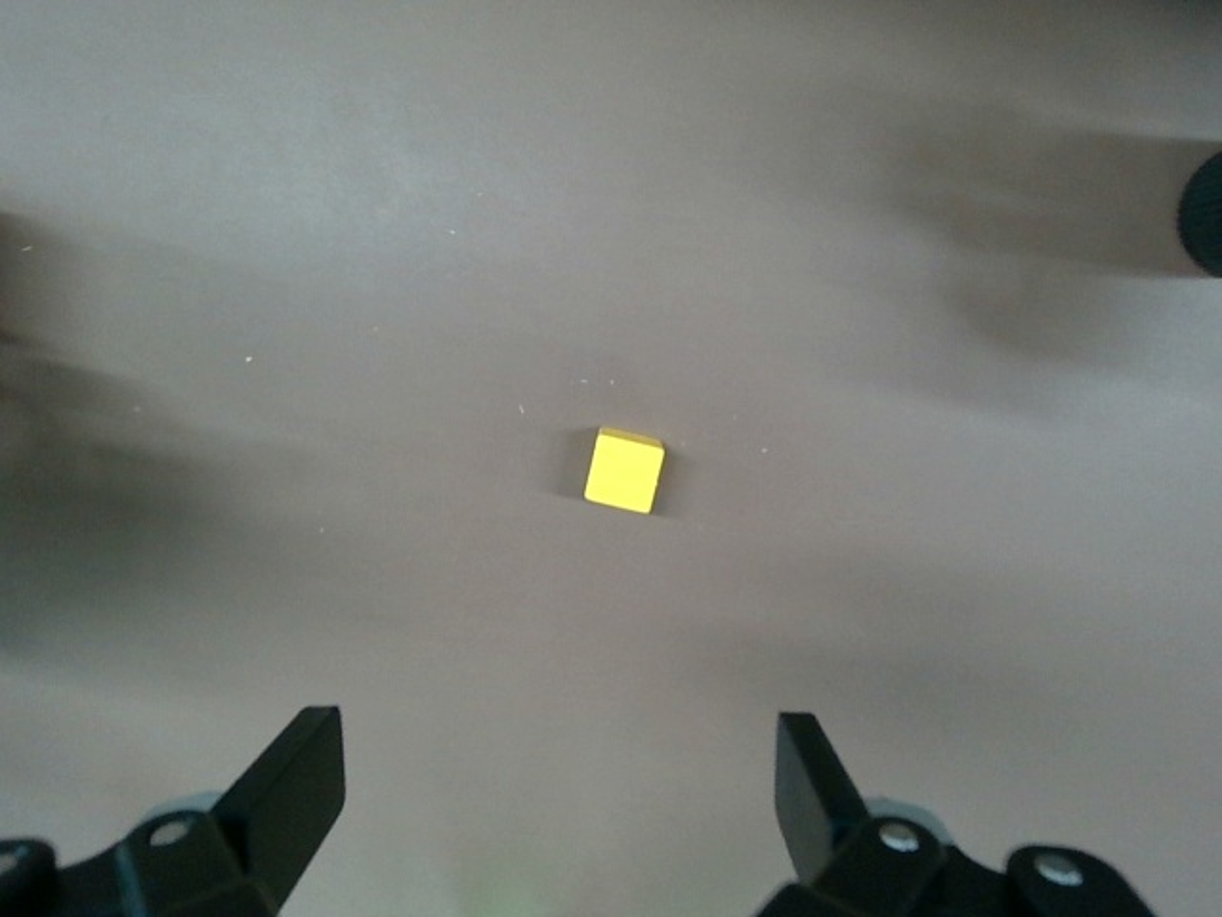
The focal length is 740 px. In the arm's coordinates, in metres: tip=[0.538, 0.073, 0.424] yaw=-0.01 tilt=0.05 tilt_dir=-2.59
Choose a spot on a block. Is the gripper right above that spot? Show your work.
Block: pixel (625, 470)
Going straight down, the gripper lands at: (617, 467)
Error right in the image ≈ 0.006 m
Error up in the image ≈ -0.003 m
Image right, in the arm's axes = (cos(yaw), sin(yaw)) = (cos(-0.01), sin(-0.01)) = (1.000, -0.010)
Image up, in the arm's axes = (-sin(yaw), cos(yaw)) = (0.010, 1.000)
Move = error right × image right + error up × image up = 0.006 × (1.000, -0.010) + (-0.003) × (0.010, 1.000) = (0.006, -0.003) m
New position = tip + move = (0.538, 0.073) + (0.006, -0.003) = (0.544, 0.070) m
Length of the move = √(0.006² + (-0.003)²) = 0.007 m
Lined up (within 0.02 m)? 0.007 < 0.02, so yes
